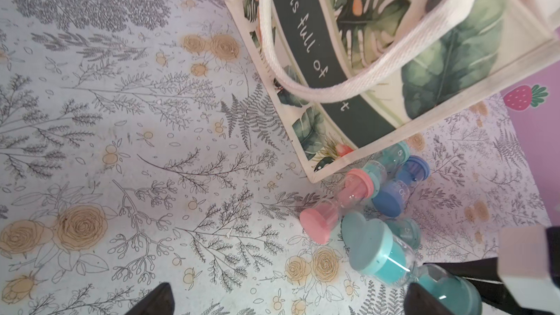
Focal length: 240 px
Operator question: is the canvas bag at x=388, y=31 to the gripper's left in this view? no
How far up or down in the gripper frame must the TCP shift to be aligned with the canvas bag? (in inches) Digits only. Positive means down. -3.4
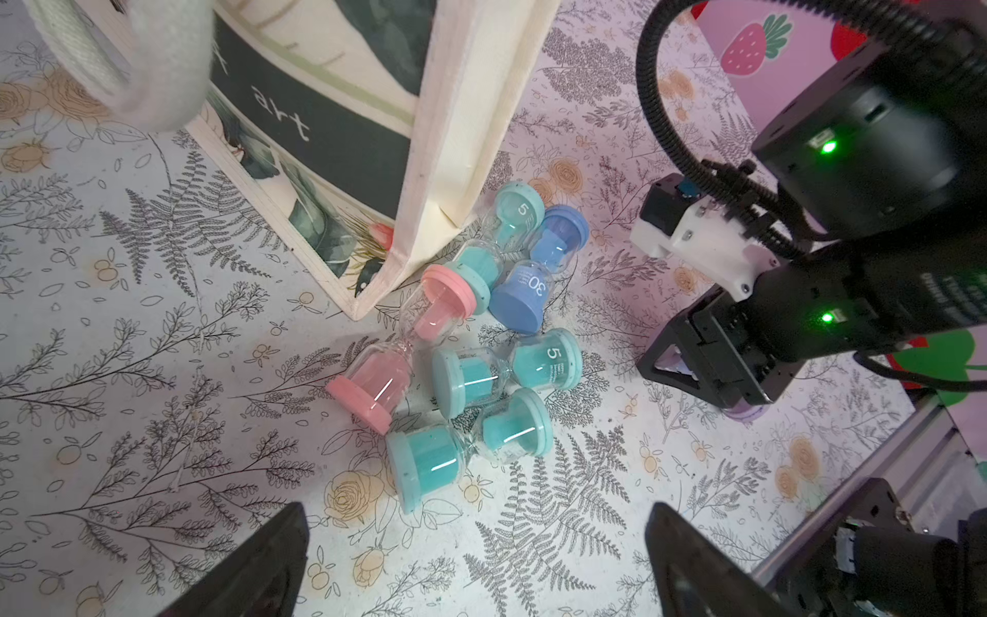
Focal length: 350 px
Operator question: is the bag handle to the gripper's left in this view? yes
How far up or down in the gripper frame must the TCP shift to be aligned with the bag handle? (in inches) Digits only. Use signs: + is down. -3.8
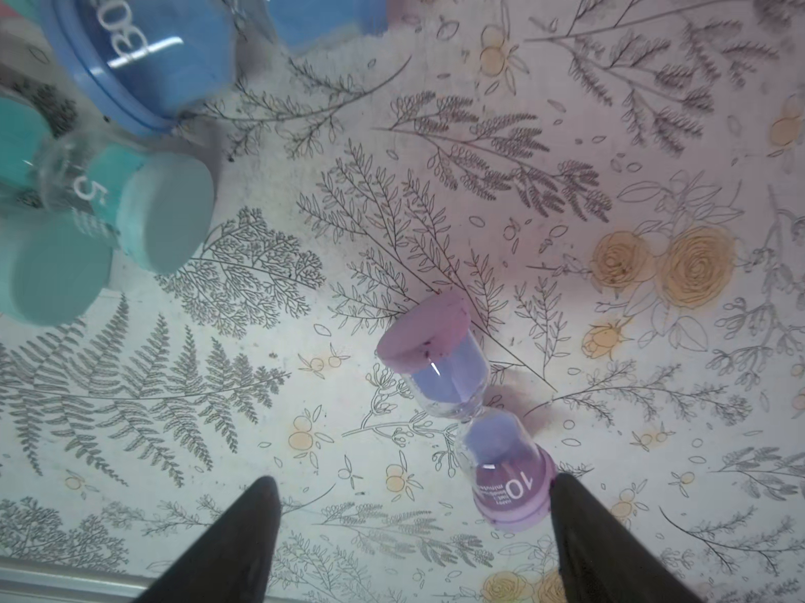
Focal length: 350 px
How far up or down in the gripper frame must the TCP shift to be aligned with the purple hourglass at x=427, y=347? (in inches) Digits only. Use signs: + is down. -0.5
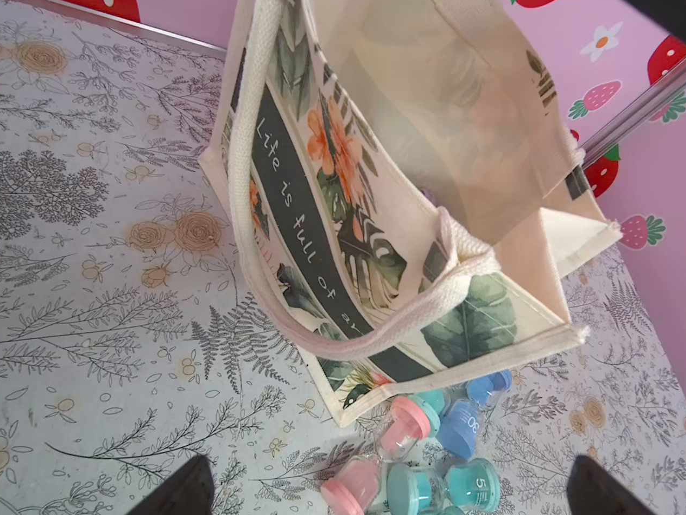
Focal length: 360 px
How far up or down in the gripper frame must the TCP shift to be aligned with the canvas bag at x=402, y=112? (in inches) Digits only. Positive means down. -2.3
